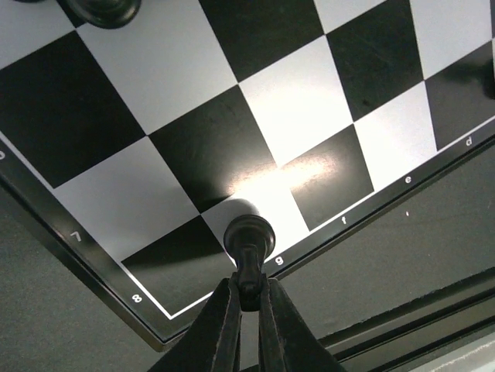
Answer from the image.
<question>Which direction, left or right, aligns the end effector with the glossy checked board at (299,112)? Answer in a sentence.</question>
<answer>To line up with the glossy checked board, the gripper must shift right.</answer>
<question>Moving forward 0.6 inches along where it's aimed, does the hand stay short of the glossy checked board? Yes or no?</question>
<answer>Yes</answer>
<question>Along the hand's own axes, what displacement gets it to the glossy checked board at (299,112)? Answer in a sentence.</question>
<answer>The fingertips will meet the glossy checked board at (299,112) after a gripper-frame move of 0.6 inches right, 2.0 inches up and 1.2 inches forward.</answer>
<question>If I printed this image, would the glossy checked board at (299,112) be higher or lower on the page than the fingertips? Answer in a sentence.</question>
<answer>The glossy checked board at (299,112) is higher in the image.</answer>
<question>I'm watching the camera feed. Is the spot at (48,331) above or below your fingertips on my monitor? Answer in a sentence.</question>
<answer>The spot at (48,331) appears below the fingertips in the photo.</answer>
